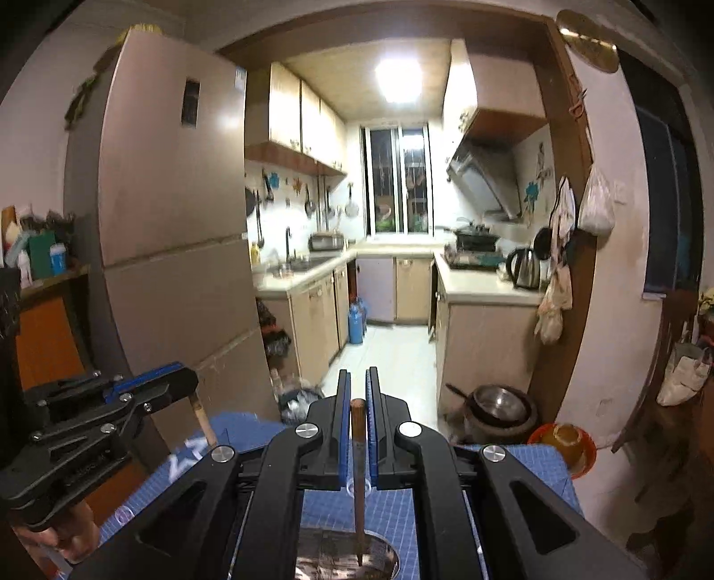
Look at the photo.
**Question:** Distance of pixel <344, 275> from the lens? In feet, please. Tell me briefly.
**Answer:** In this image, the depth of pixel <344, 275> is roughly 7.6 feet.

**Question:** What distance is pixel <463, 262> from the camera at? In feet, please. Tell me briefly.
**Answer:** Pixel <463, 262> has a depth from the camera of 5.5 feet.

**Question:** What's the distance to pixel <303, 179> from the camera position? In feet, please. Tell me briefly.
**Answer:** In camera coordinates, pixel <303, 179> has a depth of 8.7 feet.

